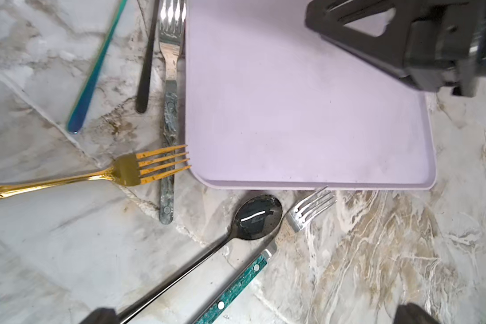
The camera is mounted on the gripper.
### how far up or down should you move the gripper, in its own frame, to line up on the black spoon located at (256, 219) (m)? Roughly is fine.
0.11 metres down.

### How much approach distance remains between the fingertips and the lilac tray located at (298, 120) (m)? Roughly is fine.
Around 0.27 metres.

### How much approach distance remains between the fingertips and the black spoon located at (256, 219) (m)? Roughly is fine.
Around 0.18 metres.

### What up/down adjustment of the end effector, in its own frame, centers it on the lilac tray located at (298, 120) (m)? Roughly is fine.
0.04 metres down.

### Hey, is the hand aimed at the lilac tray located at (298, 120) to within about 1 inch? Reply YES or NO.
NO.

